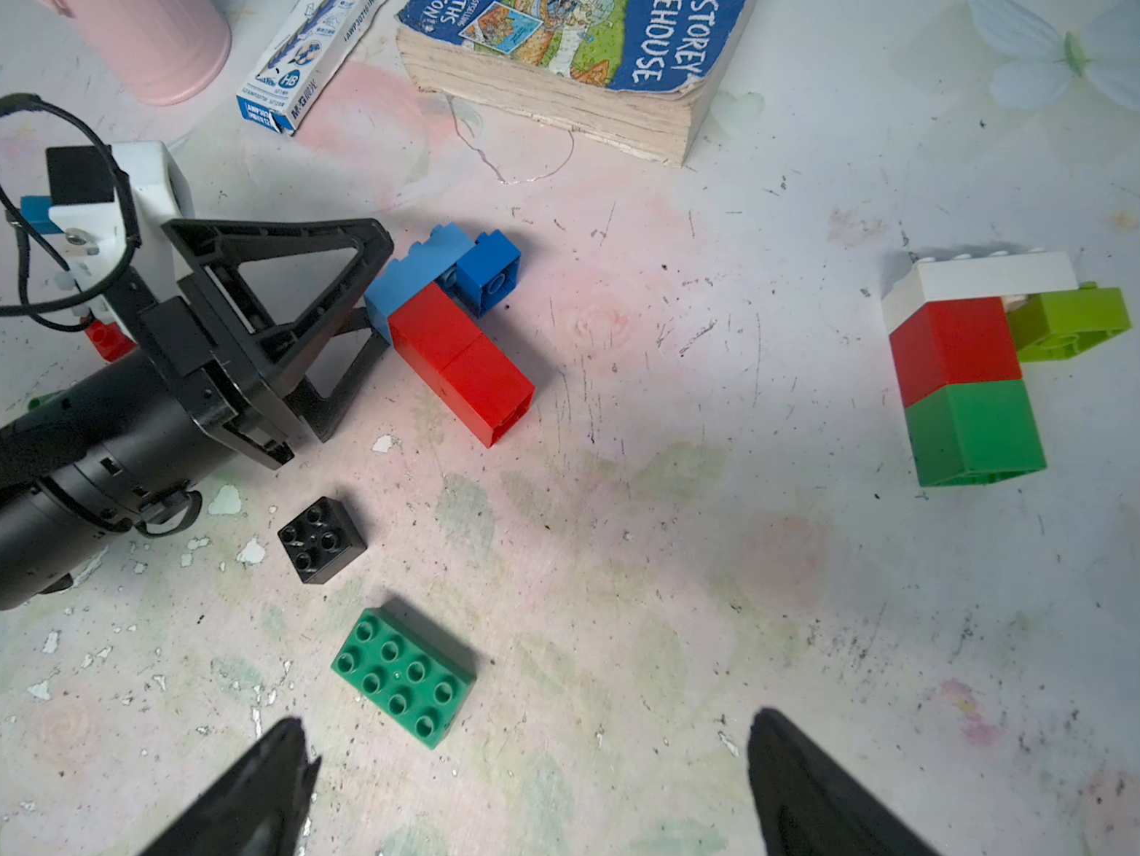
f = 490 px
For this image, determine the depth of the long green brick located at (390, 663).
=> 24 cm
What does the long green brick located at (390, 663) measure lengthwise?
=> 6 cm
